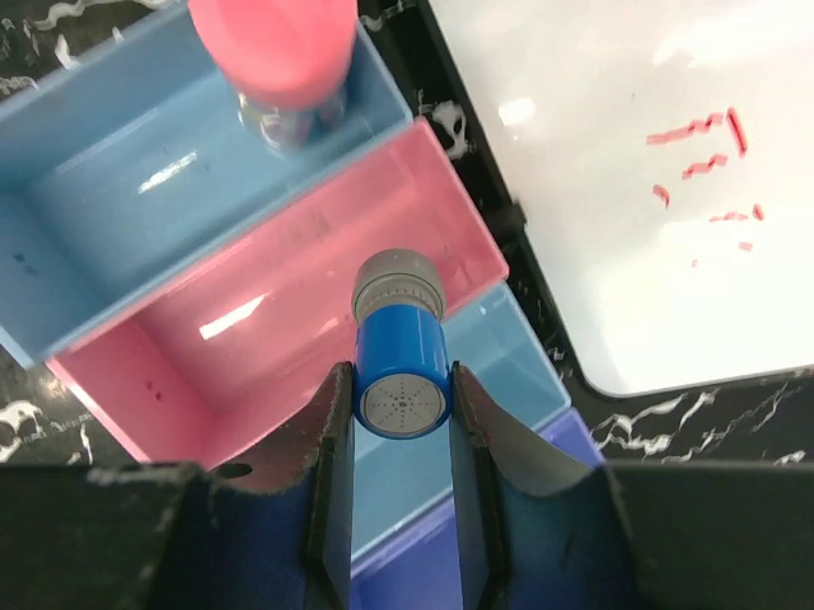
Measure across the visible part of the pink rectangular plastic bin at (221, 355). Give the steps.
Actual span: about 16.6 cm
Opposite edges: (110, 429), (467, 195)
Span in pixels = sqrt((467 - 110)^2 + (429 - 195)^2) = 427 px
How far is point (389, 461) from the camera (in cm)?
27.7
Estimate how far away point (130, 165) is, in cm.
23.2
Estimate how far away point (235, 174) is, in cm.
24.2
